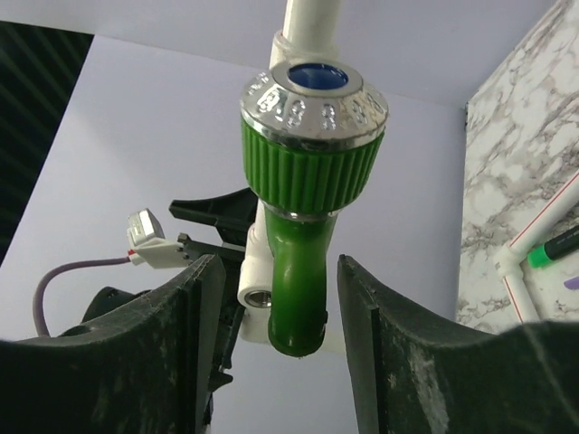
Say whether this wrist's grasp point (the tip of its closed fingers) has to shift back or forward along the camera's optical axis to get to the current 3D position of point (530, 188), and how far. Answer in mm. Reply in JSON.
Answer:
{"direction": "forward", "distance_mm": 403}

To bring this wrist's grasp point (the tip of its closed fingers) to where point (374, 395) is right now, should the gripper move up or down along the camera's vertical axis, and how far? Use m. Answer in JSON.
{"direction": "down", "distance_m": 0.021}

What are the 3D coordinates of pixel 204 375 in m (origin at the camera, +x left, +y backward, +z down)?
(0.030, -0.121, 0.054)

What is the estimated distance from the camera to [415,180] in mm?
830

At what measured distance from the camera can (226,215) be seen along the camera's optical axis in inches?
13.04

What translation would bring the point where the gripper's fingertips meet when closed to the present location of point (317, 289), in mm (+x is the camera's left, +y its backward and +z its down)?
(-15, 27, 5)

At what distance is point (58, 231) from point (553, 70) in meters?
0.946

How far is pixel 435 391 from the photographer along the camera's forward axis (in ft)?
0.176

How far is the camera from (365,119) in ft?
0.283

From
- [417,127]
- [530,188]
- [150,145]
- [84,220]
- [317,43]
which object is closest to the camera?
[317,43]

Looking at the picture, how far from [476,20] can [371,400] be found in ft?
2.546

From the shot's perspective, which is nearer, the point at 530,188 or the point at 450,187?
the point at 530,188

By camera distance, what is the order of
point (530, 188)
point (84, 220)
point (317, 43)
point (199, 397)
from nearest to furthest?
point (199, 397) < point (317, 43) < point (530, 188) < point (84, 220)

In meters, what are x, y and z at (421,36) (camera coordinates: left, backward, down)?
(-0.261, -0.713, -0.371)

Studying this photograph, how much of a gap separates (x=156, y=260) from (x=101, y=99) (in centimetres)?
62.1

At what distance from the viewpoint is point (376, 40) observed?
2.430ft

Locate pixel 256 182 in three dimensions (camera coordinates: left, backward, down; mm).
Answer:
(10, -102, -11)

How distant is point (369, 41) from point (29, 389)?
0.831 meters

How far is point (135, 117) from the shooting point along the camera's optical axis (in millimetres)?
808

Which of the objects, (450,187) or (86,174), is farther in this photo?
(450,187)

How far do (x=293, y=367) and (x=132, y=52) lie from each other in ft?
2.682

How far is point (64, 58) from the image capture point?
244.9 cm

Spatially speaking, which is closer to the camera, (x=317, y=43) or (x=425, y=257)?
(x=317, y=43)

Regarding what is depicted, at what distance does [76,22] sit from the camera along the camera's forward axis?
2.748 feet

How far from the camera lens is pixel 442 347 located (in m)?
0.044

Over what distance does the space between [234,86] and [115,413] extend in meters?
0.874

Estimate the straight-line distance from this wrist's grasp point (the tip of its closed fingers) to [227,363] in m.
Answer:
0.232
